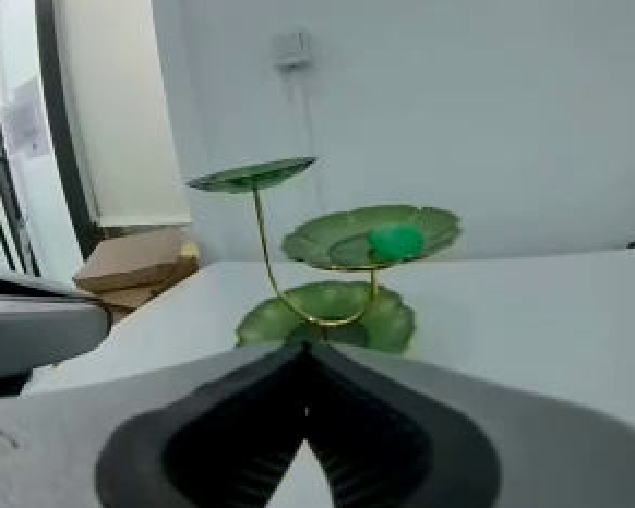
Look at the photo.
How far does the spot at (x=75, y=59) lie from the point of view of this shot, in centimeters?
117.0
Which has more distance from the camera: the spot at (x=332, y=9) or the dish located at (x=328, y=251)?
spot at (x=332, y=9)
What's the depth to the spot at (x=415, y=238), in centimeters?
30.3
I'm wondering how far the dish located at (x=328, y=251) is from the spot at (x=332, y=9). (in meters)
0.585
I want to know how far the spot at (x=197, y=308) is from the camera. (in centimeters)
64.7
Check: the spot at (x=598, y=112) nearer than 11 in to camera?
no
